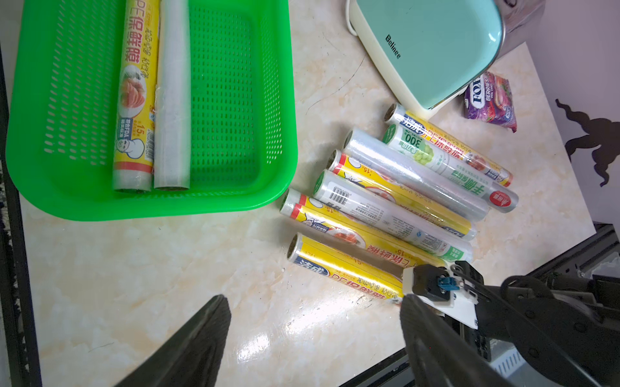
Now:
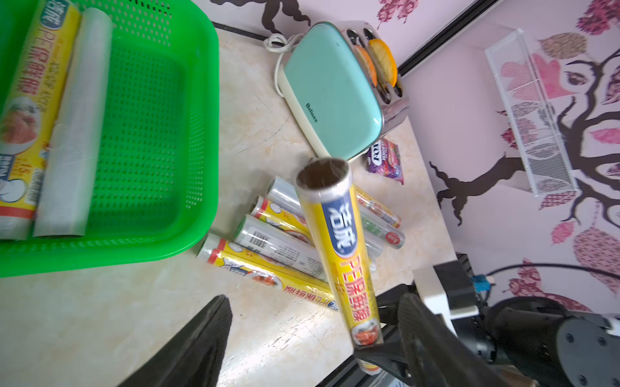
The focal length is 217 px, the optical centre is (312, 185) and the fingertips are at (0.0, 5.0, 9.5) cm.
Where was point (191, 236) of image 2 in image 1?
[274, 189]
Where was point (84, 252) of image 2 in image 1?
[190, 201]
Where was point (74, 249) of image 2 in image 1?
[182, 198]
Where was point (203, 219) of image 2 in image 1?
[284, 174]
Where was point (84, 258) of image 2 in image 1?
[189, 206]
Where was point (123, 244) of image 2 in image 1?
[218, 196]
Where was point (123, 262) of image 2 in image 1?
[219, 211]
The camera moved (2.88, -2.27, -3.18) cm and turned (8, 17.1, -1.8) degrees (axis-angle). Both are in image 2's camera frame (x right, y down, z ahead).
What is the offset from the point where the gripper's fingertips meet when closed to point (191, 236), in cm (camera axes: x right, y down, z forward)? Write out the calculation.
Same point in image 1: (274, 189)
Lens distortion: small, but non-square pixels can throw off triangulation
Depth by eye ≈ 26.2 cm
Right of the camera ≈ -14.6 cm
Down from the camera ≈ 5.7 cm
Offset = (right, down, depth) - fingertips = (-14.6, 5.7, 26.2) - (0.0, 5.0, 9.5) = (-14.6, 0.7, 16.7) cm
Between the fingers? no
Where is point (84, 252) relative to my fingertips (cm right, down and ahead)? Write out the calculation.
Same point in image 1: (190, 201)
Lens distortion: small, but non-square pixels can throw off triangulation
Depth by eye ≈ 20.9 cm
Right of the camera ≈ -22.1 cm
Down from the camera ≈ 6.1 cm
Offset = (right, down, depth) - fingertips = (-22.1, 6.1, 20.9) - (0.0, 5.0, 9.5) = (-22.1, 1.1, 11.4) cm
Between the fingers? no
